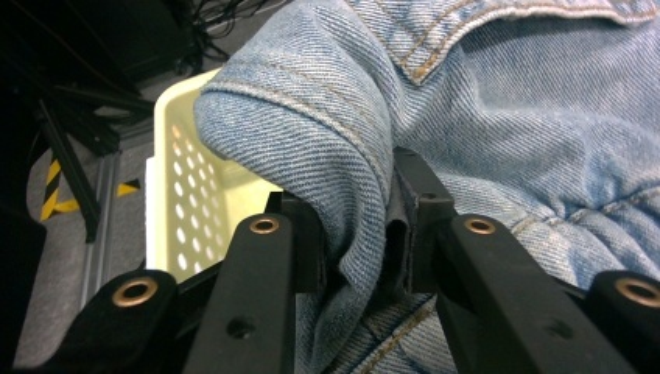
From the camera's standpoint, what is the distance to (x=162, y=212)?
0.182 m

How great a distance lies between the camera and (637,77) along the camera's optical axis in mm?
115

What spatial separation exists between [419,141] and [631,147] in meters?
0.068

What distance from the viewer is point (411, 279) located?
8.7 cm

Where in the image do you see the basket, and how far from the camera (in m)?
(187, 195), 0.212 m

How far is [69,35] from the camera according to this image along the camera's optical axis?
3.208 feet

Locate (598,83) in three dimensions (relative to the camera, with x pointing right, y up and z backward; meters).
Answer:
(0.093, 0.036, -0.116)

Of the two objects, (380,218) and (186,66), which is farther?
(186,66)

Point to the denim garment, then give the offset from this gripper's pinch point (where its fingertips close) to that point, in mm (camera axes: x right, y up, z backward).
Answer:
(498,141), offset (46, 17, 1)

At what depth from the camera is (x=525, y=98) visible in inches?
4.62

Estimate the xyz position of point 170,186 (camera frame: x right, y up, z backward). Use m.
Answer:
(-0.091, 0.001, -0.193)

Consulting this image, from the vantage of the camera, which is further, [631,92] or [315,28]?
[631,92]

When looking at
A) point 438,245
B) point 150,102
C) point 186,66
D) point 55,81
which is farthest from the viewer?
point 186,66

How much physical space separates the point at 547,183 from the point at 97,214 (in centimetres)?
128.3

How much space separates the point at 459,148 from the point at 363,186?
52 mm

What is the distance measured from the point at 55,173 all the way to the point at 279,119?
1.479 meters

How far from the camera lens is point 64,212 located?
1133 millimetres

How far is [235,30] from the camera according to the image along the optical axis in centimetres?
146.6

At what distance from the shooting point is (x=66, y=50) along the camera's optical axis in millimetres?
982
